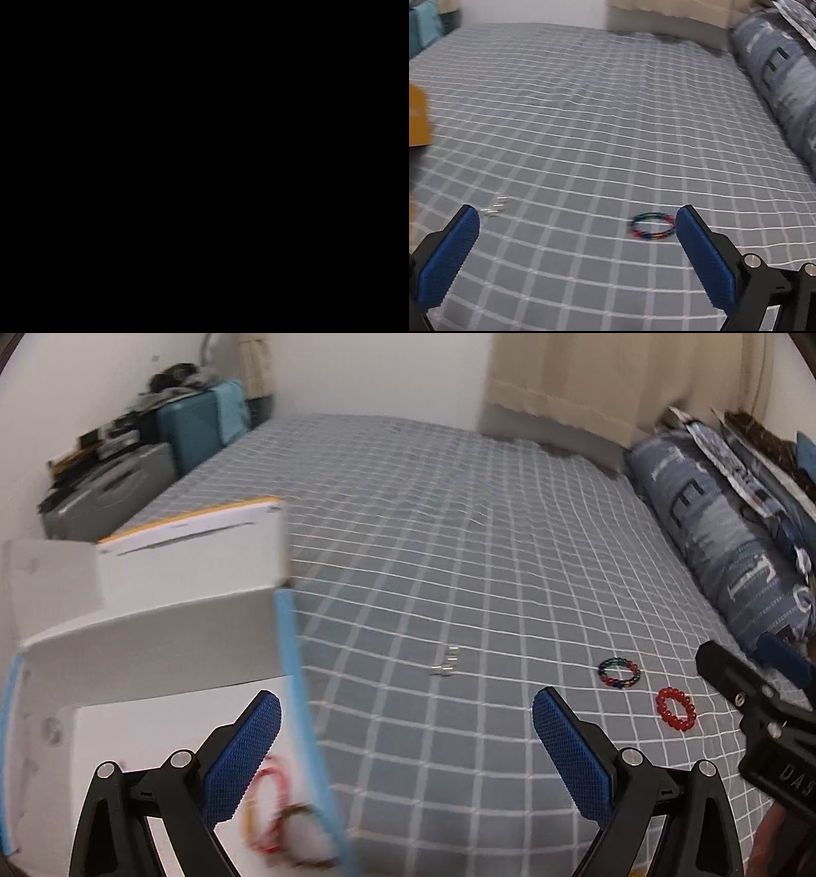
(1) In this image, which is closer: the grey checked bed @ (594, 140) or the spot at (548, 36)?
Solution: The grey checked bed @ (594, 140)
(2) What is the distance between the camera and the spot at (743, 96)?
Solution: 30.4 inches
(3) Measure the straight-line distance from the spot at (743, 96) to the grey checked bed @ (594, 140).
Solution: 24.1 inches
